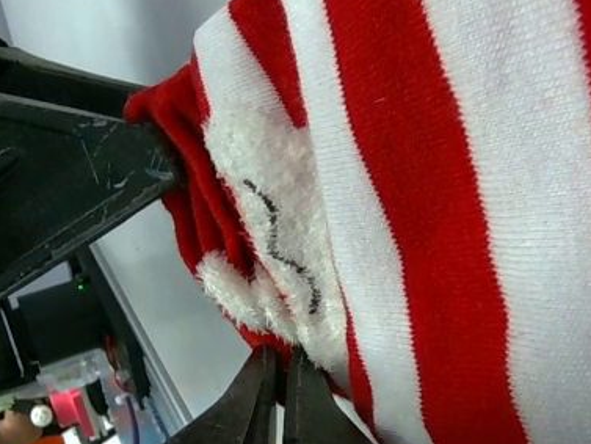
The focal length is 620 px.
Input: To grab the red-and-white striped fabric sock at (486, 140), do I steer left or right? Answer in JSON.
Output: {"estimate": "right"}
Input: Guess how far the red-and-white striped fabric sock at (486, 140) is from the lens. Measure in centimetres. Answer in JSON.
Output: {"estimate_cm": 7.3}
